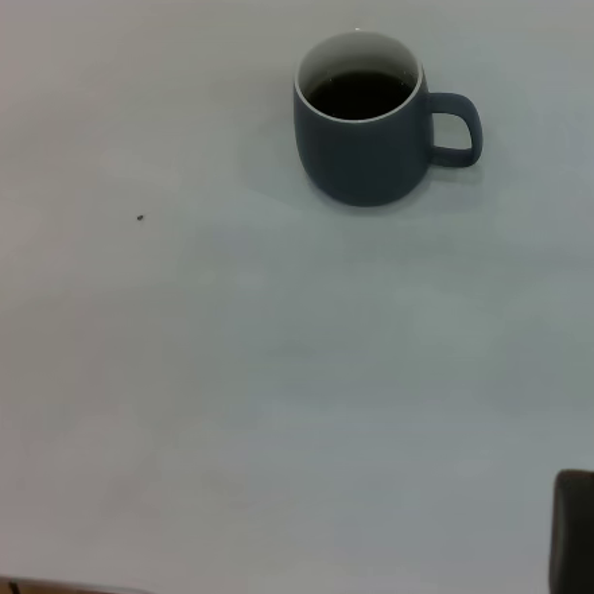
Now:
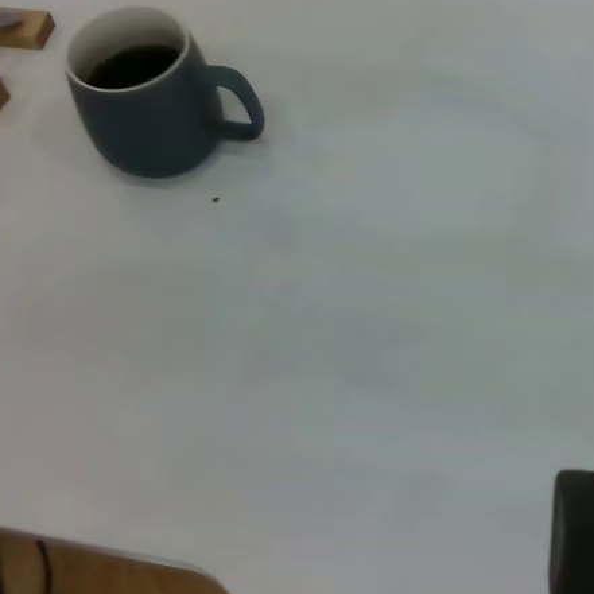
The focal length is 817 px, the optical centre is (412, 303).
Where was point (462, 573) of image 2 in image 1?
[413, 568]
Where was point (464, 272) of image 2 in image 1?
[398, 268]
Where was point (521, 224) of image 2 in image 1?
[453, 215]
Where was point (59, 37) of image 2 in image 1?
out of view
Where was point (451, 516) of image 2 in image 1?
[399, 513]
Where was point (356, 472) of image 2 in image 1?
[300, 477]
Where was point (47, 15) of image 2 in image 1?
out of view
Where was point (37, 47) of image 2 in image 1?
out of view
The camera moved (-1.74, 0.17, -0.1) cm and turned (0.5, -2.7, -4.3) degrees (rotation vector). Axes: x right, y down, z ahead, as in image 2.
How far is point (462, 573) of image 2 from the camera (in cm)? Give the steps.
Match in image 1: (413, 568)
Lens distortion: small
Without the rotation = (413, 568) rotated by (-0.5, 2.7, 4.3) degrees = (431, 577)
Parallax in x = 431 - 462 = -31 px
Pixels from centre = 431 - 412 = 19 px
Depth = (focal length × move right - pixels from centre × move ahead) / parallax = (817 × (-1.74) - 19 × (-0.1)) / (-31) = (-1421.58 - (-1.9)) / (-31) = -1419.68 / (-31) = 45.8 cm
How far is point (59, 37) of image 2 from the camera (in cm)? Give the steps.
Match in image 1: out of view, so can't triangulate
Estimated depth ≈ 67.5 cm
